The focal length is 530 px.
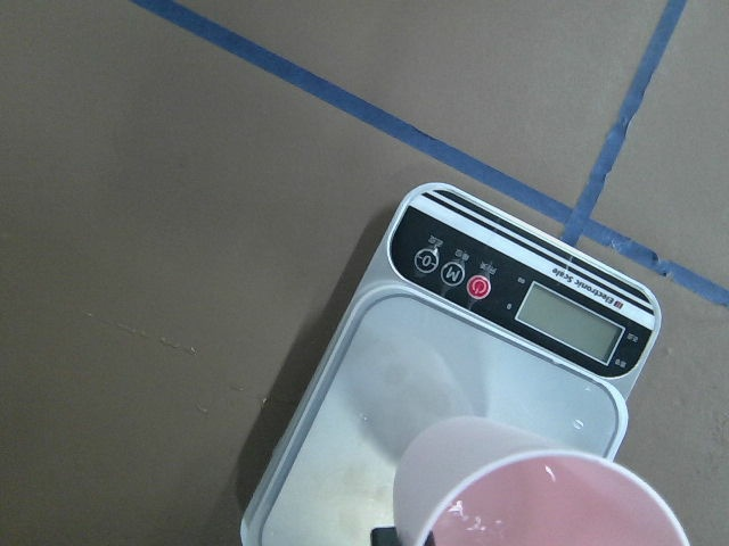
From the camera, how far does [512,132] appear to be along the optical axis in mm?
280

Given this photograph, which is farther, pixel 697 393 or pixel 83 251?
pixel 697 393

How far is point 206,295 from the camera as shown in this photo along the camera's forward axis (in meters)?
0.269

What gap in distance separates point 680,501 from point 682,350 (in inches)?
3.33

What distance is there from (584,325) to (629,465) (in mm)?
87

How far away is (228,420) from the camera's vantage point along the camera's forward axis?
27.1 centimetres

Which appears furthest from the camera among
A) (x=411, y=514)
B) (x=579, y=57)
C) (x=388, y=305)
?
(x=579, y=57)

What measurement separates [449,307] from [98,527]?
0.208 metres

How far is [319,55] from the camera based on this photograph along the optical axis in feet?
0.888

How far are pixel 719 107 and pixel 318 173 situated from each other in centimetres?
22.2

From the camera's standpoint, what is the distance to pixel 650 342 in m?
0.277

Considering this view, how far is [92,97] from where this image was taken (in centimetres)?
26.2

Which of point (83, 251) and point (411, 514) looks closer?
point (411, 514)

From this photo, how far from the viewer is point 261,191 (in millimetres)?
270

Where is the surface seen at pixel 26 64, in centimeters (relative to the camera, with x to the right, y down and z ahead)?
(-16.6, -10.4, 25.9)

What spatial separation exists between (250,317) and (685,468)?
253mm

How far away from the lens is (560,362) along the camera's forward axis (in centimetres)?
26.9

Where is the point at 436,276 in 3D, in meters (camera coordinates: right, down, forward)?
(0.036, 0.000, 0.265)

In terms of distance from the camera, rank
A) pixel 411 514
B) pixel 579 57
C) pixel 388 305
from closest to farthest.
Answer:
pixel 411 514 < pixel 388 305 < pixel 579 57

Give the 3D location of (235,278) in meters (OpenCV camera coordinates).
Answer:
(-0.066, 0.001, 0.270)

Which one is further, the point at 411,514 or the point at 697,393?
the point at 697,393

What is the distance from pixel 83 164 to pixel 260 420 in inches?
6.13

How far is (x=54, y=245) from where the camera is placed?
0.262 metres
